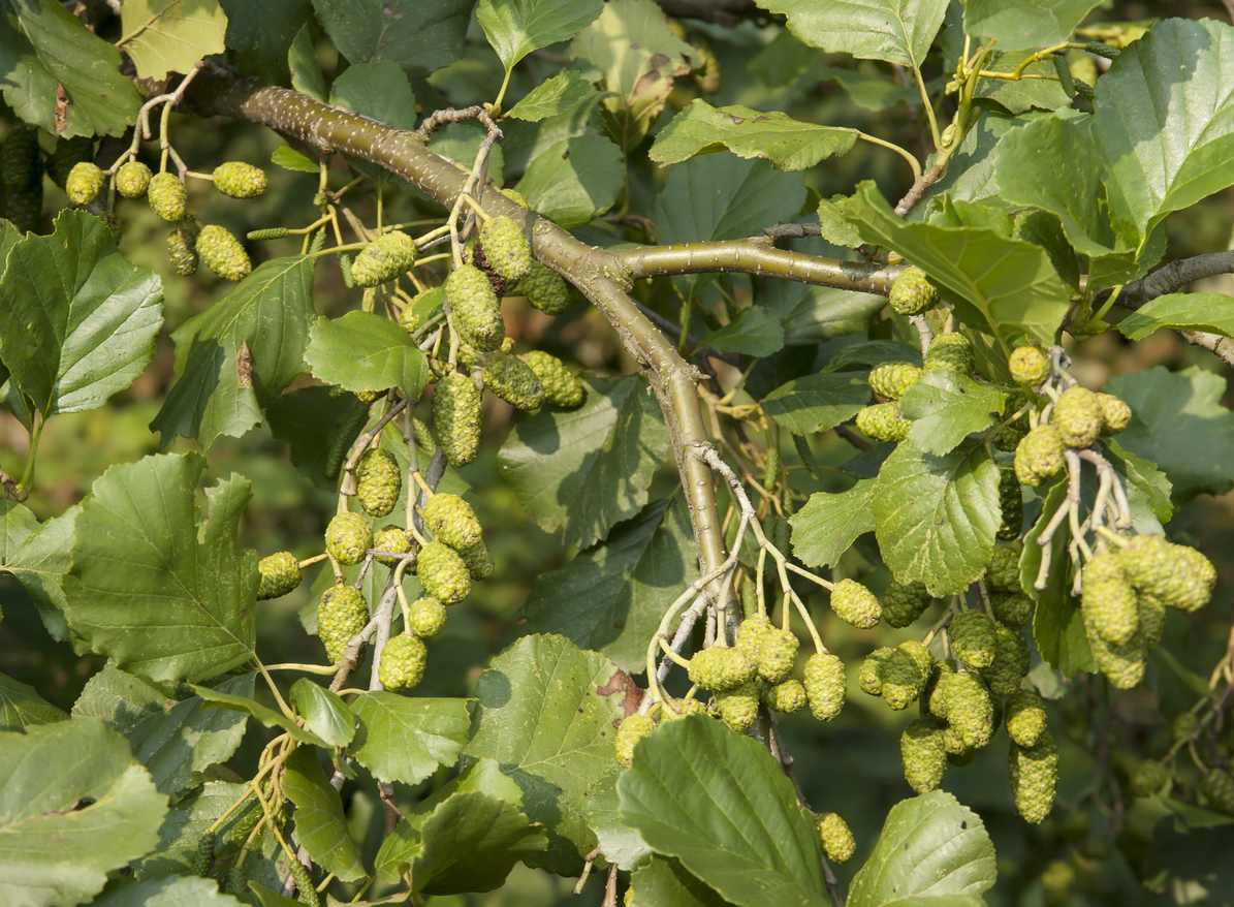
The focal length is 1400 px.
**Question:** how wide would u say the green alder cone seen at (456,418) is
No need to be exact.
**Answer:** Approximately 1 cm

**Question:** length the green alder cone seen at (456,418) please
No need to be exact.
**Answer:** Approximately 2 cm

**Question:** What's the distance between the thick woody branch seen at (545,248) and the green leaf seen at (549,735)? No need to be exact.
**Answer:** Approximately 11 cm

